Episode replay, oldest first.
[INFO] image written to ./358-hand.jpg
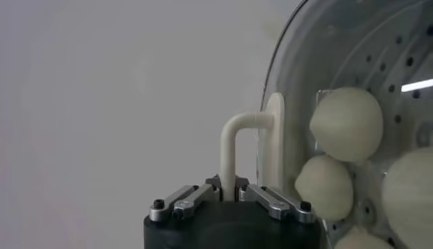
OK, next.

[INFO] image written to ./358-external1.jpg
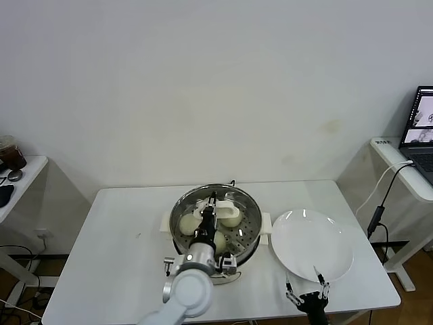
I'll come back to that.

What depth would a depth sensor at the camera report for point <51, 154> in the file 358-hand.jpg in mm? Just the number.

516

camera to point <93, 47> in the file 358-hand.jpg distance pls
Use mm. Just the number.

548

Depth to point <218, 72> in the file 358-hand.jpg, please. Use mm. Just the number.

554

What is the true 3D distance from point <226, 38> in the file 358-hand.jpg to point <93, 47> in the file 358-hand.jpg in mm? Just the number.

332

